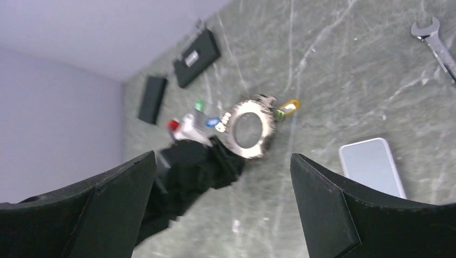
Prompt: Tell me the sideways offset of the wrench relative to the end effector. Use millimeters. Just the number. Positive means right.
Response: 304

Prompt: What's the distance from my viewpoint to the wrench? Use millimeters. Just the number.
Response: 355

